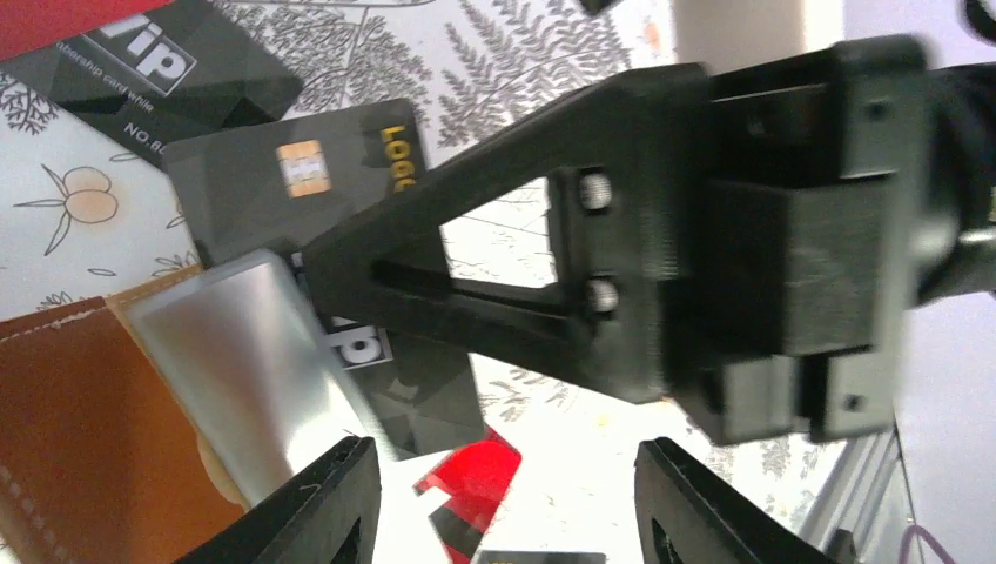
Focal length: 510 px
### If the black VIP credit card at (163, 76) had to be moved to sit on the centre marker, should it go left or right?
right

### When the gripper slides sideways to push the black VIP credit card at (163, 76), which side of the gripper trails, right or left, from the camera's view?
right

